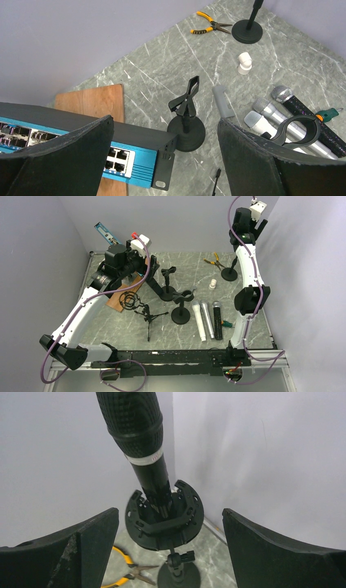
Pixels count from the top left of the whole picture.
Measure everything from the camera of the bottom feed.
<question>Tell me how far into the scene the black microphone located at (139, 436) sits, measured from the camera. Roughly is fine. Use a full sentence.</question>
<answer>The black microphone located at (139, 436) is at a depth of 13 centimetres.</answer>
<question>distance from camera to the round black clip located at (165, 516)? Roughly is fine. Use a full sentence.</question>
<answer>The camera is separated from the round black clip located at (165, 516) by 24 centimetres.</answer>
<question>Determine the distance from the spot at pixel (76, 553) to the round black clip located at (165, 516). Roughly is fine. Use a full sentence.</question>
<answer>The distance separating the spot at pixel (76, 553) and the round black clip located at (165, 516) is roughly 16 centimetres.</answer>
<question>distance from camera to the spot at pixel (37, 426)? Roughly is fine. Use a full sentence.</question>
<answer>The distance from the camera to the spot at pixel (37, 426) is 22 centimetres.</answer>
